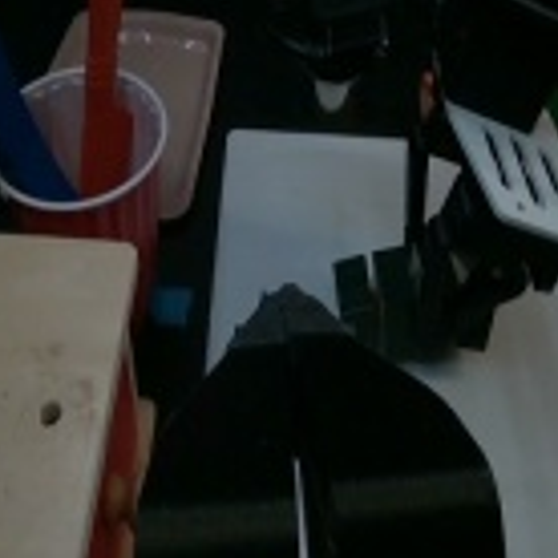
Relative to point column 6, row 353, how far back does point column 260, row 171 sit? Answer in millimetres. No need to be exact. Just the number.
215
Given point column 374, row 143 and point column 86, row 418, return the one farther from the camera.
point column 374, row 143
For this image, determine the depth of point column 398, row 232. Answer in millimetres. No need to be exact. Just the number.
420
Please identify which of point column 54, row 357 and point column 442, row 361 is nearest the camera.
point column 54, row 357
